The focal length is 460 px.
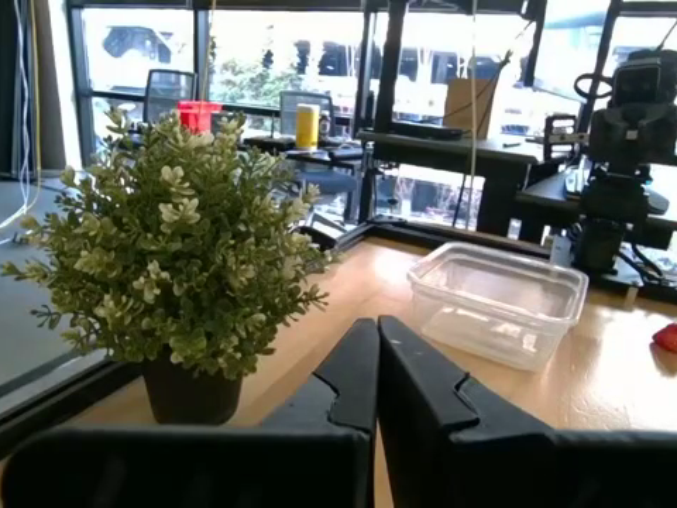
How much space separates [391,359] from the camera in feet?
0.273

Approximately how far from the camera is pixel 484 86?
1.241 metres

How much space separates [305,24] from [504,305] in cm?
338.7

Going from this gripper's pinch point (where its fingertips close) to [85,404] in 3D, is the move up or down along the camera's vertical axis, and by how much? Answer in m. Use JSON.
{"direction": "down", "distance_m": 0.093}

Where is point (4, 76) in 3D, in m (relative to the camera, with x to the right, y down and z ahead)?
(-2.620, -1.390, 3.533)

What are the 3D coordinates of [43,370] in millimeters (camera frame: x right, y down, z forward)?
(-1237, 487, 1875)

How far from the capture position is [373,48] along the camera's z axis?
10.748 ft

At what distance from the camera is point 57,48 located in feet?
12.585

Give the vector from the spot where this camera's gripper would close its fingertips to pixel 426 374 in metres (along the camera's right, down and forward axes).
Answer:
(0.005, -0.001, -0.036)

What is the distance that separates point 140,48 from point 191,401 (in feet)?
14.148

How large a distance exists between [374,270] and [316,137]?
1923 millimetres

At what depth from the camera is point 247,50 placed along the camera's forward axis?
3.478m

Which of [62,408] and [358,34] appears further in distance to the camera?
[358,34]

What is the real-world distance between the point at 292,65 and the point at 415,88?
1.033m

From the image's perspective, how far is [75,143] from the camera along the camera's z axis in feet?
13.690

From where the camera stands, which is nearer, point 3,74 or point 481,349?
point 481,349

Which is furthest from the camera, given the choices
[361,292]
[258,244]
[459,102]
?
[459,102]

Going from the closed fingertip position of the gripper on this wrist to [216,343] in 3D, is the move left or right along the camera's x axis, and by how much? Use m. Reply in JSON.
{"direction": "left", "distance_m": 0.074}

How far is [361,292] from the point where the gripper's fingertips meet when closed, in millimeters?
478

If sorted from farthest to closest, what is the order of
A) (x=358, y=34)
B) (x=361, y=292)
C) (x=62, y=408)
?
(x=358, y=34), (x=361, y=292), (x=62, y=408)

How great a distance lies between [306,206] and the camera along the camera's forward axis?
0.305 metres

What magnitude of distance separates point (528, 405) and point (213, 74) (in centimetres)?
374.9

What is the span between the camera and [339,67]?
3345mm

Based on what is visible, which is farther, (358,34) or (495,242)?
(358,34)

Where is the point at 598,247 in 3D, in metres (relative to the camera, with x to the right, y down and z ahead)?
(0.385, -0.009, 0.675)

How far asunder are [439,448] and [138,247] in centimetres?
22.1

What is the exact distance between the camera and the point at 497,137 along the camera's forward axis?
1336mm
